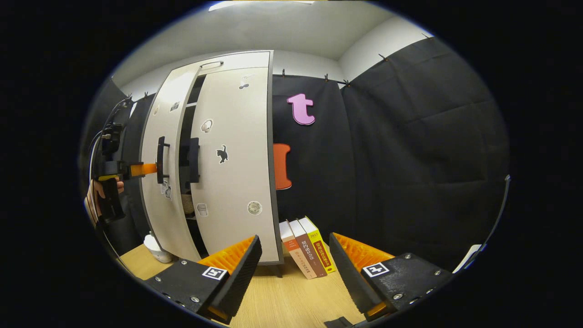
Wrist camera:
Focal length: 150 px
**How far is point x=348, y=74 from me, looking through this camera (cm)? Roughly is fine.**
Roughly 134 centimeters.

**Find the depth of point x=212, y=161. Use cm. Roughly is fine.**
Roughly 39 centimeters.

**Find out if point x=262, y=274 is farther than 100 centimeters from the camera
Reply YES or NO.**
NO.

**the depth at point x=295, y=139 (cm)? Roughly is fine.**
Roughly 88 centimeters.

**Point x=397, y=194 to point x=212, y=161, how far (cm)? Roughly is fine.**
Roughly 83 centimeters.

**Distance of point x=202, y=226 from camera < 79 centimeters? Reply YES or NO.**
YES.

